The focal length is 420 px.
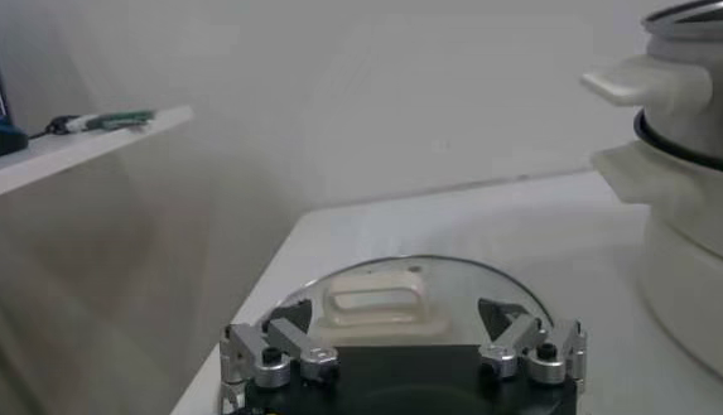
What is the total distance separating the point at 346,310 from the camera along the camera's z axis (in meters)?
0.34

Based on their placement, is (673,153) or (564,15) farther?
(564,15)

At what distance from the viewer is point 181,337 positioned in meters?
0.89

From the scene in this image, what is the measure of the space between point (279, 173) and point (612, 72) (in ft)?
1.75

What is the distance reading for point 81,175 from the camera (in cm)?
77.2

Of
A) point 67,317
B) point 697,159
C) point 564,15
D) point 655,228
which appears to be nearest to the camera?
point 697,159

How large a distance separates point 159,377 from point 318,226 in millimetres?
618

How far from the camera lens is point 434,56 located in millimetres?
590

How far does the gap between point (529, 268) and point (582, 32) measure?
341mm

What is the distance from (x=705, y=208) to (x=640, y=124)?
0.09 meters

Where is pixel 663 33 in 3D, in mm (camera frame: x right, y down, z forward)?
(176, -102, 238)

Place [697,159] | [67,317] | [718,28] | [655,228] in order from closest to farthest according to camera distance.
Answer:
[718,28] < [697,159] < [655,228] < [67,317]

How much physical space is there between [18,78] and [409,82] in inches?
26.02

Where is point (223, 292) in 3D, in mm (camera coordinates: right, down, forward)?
(-271, 166, 823)

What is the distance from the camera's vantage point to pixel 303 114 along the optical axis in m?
0.66

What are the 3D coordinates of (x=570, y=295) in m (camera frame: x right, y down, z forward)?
(0.186, 0.078, 0.363)

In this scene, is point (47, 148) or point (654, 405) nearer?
point (654, 405)

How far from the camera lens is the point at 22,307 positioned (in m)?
0.94

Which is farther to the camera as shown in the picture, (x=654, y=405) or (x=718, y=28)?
(x=654, y=405)

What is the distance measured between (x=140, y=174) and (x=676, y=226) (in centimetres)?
77.5

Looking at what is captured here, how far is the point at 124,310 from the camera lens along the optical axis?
0.89m

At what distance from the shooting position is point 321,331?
0.36 metres

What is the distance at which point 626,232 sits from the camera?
43.1 centimetres
